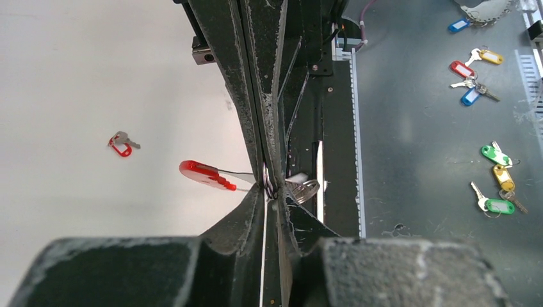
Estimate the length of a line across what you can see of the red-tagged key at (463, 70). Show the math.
Real span ≈ 4.5 cm
Edge pixels: (452, 63), (472, 76)
Apparent span = sqrt((472 - 452)^2 + (76 - 63)^2) = 24 px
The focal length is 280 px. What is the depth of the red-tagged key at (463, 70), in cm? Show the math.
Depth = focal length * real span / apparent span = 280 * 4.5 / 24 = 52.5 cm
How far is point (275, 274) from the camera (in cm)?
44.0
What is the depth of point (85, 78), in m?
0.537
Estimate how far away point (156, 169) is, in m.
0.485
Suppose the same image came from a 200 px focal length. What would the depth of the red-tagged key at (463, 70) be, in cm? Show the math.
Depth = focal length * real span / apparent span = 200 * 4.5 / 24 = 37.5 cm
